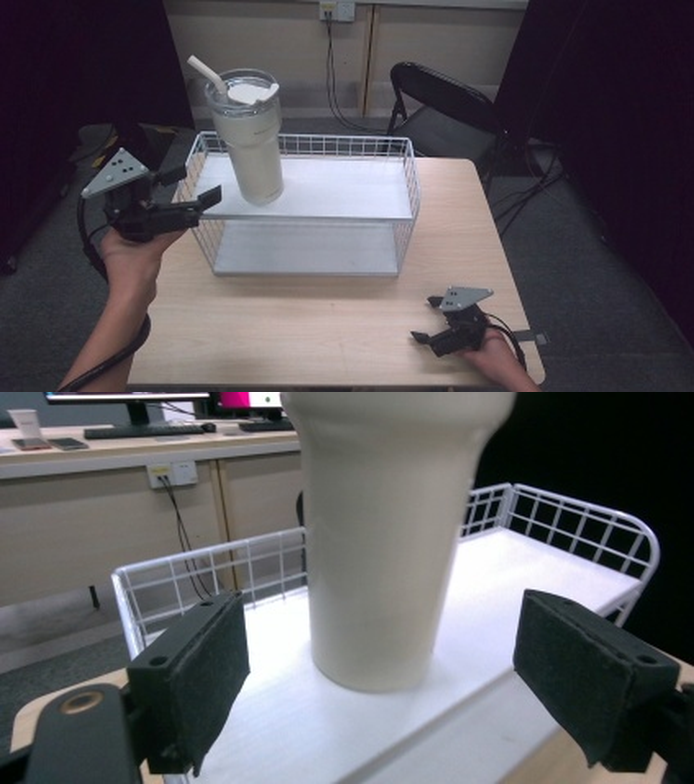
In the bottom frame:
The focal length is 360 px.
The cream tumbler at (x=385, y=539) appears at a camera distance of 0.150 m.
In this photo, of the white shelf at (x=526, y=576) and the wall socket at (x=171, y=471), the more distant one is the wall socket.
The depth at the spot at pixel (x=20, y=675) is 1.322 m.
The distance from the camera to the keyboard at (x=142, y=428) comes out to 1.462 m.
